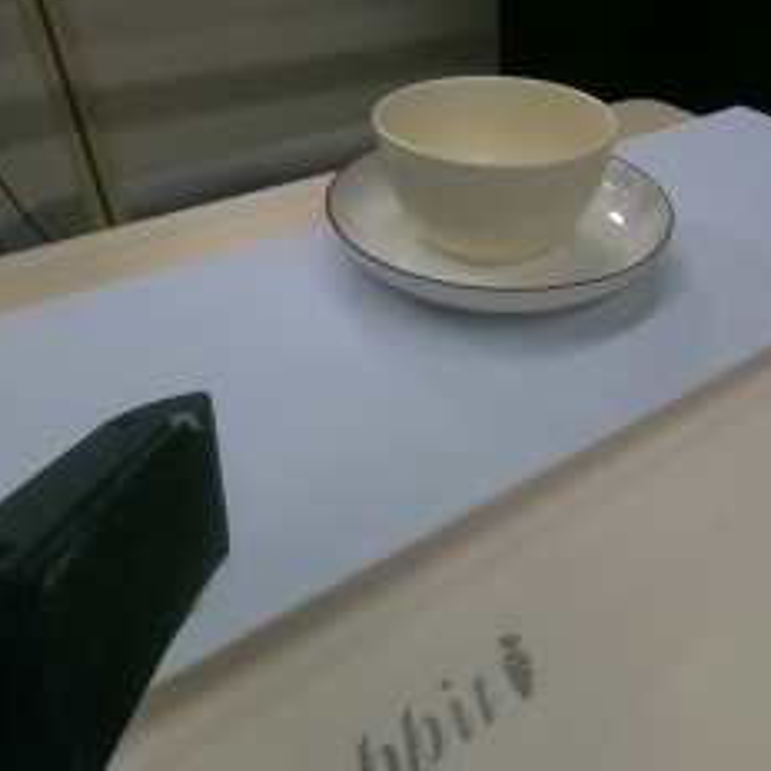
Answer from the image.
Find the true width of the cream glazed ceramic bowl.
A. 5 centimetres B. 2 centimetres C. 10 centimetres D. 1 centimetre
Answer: C
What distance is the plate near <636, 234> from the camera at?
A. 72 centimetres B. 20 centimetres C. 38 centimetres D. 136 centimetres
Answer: C
